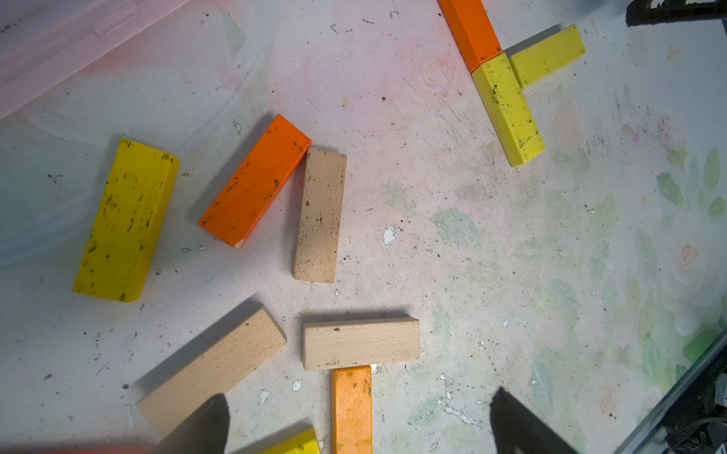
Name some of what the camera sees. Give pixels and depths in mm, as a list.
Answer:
- orange bar (352,416): 193 mm
- tan bar (360,343): 197 mm
- pink case (62,36): 151 mm

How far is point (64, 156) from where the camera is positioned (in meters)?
0.167

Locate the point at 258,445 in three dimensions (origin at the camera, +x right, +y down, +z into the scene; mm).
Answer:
(-74, 144, 185)

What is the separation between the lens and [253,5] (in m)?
0.204

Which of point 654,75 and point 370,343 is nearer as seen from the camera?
point 370,343

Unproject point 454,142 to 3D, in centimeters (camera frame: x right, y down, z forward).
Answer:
(7.9, -6.8, 24.5)

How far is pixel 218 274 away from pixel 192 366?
0.055 metres

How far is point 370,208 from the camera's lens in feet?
0.720

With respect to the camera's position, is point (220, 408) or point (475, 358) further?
point (475, 358)

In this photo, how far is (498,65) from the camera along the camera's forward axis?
24.5 centimetres

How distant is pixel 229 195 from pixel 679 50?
1.701 feet

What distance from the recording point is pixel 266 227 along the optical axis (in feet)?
0.646

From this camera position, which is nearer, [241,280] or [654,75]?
[241,280]

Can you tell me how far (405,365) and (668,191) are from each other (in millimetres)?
364

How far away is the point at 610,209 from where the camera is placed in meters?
0.295

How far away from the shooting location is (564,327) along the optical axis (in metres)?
0.269

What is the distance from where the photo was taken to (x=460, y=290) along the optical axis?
238 millimetres
